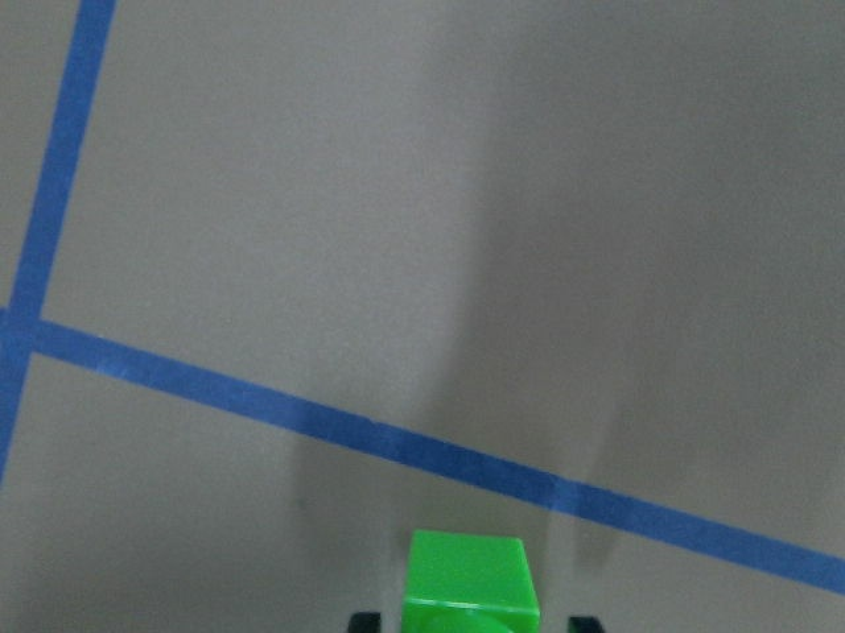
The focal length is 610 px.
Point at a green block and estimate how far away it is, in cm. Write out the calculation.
Pixel: (468, 586)
Edges: (407, 581), (531, 581)
Size in pixels = 531 - 407 = 124 px
Actual size ≈ 3.1 cm
Distance = focal length * actual size / size in pixels = 610 * 3.1 / 124 = 15.2 cm
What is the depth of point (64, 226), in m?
0.172
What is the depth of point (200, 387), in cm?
17.4
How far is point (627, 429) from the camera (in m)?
0.171
